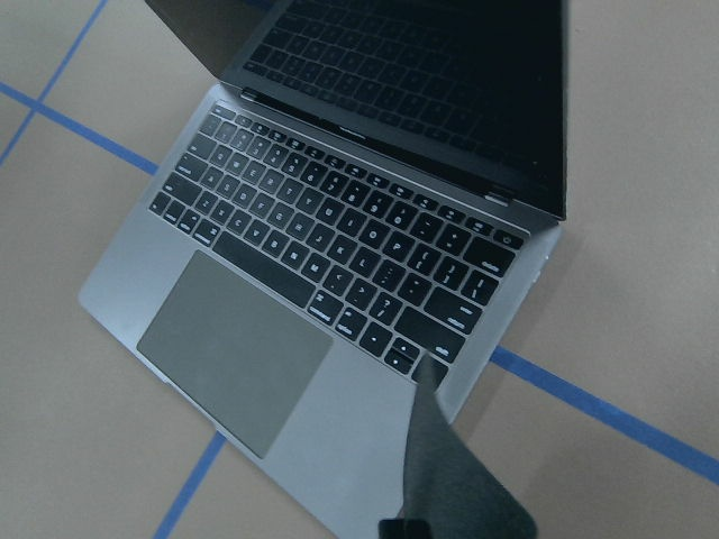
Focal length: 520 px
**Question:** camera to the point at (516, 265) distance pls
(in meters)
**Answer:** 0.281m from the camera.

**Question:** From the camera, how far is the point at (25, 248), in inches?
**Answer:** Its depth is about 17.0in.

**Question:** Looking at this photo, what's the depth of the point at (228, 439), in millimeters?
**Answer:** 313mm.

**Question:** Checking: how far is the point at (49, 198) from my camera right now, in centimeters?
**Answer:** The camera is 43.8cm from the point at (49, 198).

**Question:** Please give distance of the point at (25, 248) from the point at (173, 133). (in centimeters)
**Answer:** Looks like 16.2cm.

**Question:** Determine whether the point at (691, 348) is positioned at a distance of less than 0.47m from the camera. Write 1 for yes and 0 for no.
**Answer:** 1

